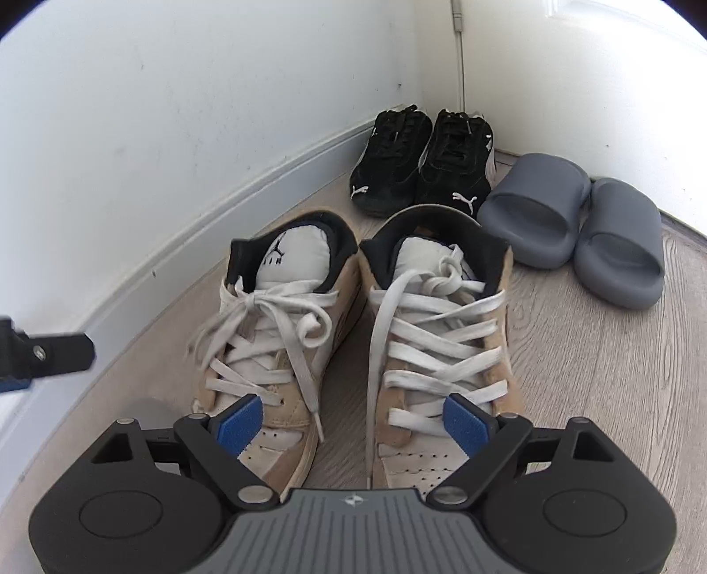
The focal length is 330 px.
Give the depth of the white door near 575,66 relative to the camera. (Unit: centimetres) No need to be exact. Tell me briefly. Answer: The distance between the lens and the white door near 575,66 is 35 cm.
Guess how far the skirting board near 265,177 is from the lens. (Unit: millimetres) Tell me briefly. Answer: From the lens, the skirting board near 265,177 is about 428 mm away.
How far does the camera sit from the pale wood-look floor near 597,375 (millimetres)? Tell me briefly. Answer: Measured from the camera, the pale wood-look floor near 597,375 is 218 mm away.
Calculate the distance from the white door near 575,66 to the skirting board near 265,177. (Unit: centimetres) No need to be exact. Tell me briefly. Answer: The distance from the white door near 575,66 to the skirting board near 265,177 is 56 cm.
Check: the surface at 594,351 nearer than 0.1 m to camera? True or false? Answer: false
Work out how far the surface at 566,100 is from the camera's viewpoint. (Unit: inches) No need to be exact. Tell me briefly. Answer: From where the picture was taken, the surface at 566,100 is about 16 in away.
